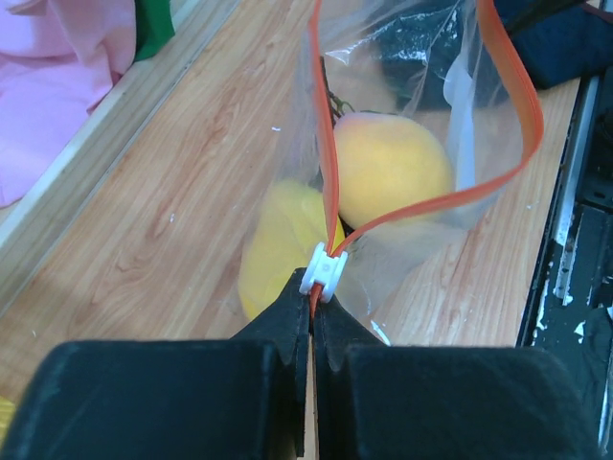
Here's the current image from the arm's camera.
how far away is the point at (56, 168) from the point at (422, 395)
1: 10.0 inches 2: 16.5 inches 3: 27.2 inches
2
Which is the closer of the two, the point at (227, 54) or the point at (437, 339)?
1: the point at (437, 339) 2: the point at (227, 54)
1
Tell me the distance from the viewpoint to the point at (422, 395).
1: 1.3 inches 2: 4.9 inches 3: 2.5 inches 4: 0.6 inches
1
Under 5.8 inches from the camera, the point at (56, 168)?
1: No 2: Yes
1
